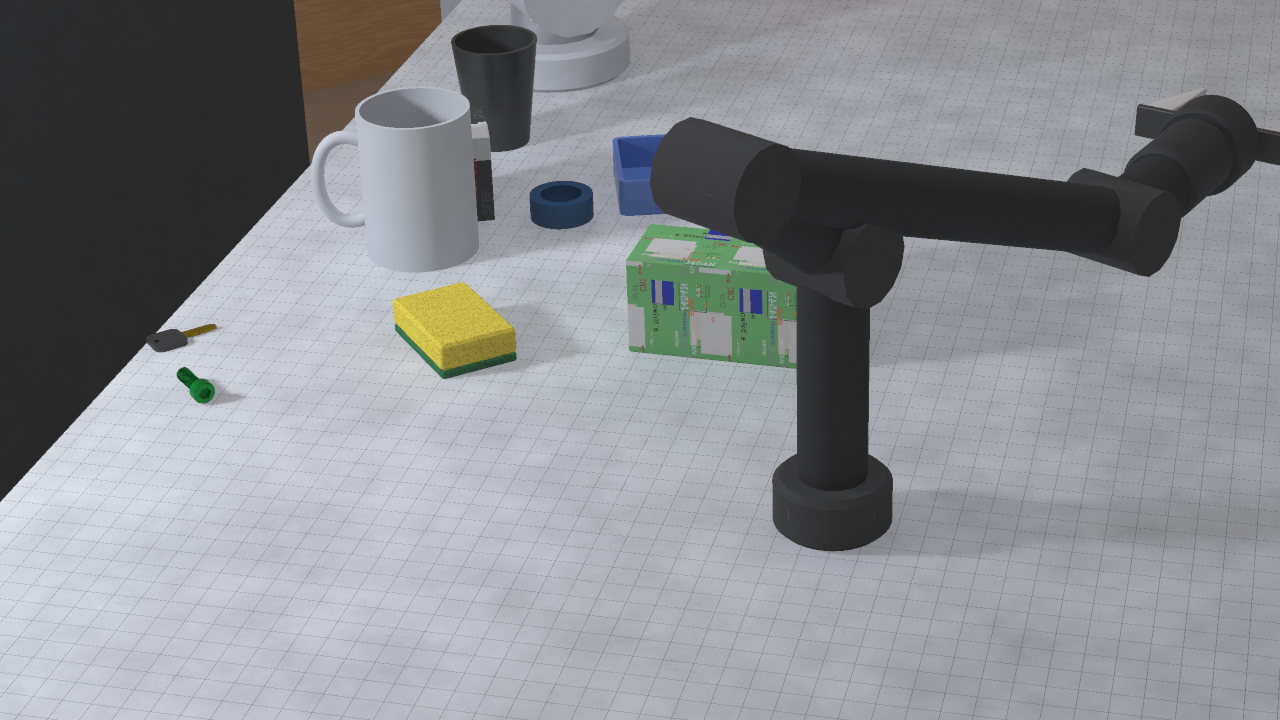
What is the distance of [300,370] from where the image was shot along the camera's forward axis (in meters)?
1.732

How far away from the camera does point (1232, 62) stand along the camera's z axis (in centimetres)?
218.9

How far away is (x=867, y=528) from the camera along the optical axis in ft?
4.914

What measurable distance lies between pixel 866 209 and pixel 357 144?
566mm

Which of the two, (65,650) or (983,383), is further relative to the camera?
(983,383)

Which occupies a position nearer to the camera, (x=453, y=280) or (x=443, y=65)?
(x=453, y=280)

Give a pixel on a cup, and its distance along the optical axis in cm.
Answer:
(499, 79), 202.6 cm

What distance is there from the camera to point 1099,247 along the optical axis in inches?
61.32

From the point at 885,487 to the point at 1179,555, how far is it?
17.7 cm

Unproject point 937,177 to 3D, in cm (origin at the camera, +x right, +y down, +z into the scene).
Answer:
(17.0, -10.5, 144.5)

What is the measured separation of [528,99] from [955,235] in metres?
0.662

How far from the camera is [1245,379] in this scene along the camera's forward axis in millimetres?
1678

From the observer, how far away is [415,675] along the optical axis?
1402 mm

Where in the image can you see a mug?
[410,178]

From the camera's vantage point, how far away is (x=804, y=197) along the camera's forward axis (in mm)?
1366

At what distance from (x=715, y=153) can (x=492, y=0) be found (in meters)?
1.103

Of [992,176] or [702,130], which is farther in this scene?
[992,176]

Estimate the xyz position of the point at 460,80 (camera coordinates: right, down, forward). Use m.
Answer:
(-0.146, -0.227, 2.046)

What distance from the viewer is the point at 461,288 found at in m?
1.780
